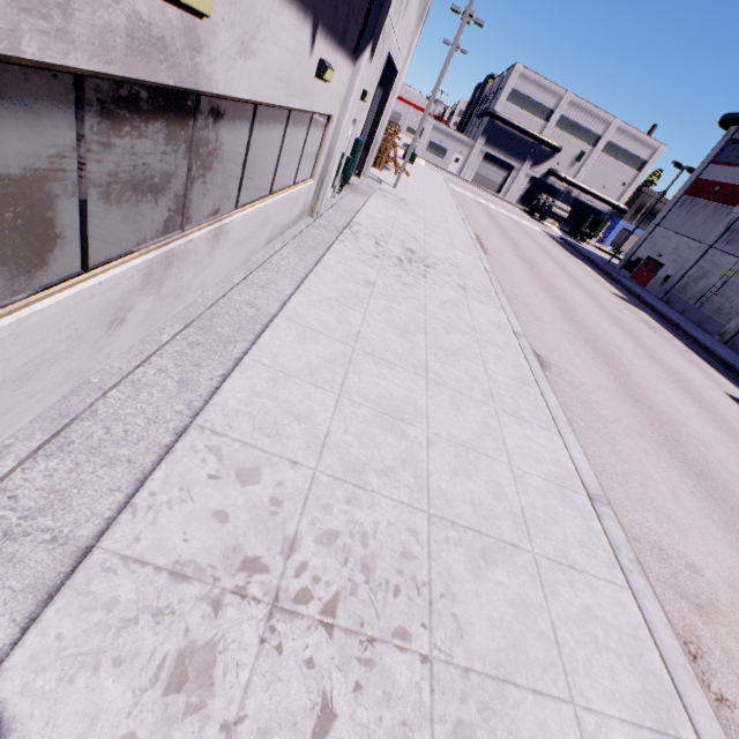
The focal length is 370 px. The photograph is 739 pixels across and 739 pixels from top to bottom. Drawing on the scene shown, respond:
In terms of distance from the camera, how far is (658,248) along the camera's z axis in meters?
34.5

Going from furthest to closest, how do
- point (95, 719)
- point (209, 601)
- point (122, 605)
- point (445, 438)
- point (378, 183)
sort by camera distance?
point (378, 183) → point (445, 438) → point (209, 601) → point (122, 605) → point (95, 719)

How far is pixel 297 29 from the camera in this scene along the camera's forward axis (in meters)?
4.83

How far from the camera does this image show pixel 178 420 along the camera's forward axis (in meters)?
3.65

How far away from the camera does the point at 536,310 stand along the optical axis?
13125 millimetres

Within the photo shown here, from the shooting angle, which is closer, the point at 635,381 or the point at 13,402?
the point at 13,402

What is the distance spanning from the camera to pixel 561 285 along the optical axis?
62.5 feet

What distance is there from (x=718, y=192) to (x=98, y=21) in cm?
4365

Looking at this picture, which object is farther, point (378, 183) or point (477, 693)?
point (378, 183)

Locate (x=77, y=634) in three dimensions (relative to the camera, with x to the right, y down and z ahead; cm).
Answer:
(-167, 152, 212)

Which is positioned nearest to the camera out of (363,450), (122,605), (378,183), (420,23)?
(122,605)

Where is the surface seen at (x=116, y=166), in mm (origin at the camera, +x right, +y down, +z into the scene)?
(-2032, -1625, 2963)

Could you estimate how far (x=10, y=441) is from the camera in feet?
9.31

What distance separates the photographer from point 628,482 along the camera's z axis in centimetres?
643

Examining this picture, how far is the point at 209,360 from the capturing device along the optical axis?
176 inches

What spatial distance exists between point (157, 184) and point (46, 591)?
3414 mm

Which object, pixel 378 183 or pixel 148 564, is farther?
pixel 378 183

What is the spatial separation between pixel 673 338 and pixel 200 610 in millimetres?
25288

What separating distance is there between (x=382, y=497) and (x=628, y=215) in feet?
276

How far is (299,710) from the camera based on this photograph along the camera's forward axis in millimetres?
2242

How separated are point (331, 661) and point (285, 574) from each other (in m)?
0.64

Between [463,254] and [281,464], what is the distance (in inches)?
499

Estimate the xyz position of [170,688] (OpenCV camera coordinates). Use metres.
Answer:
(-1.13, 1.81, 2.10)
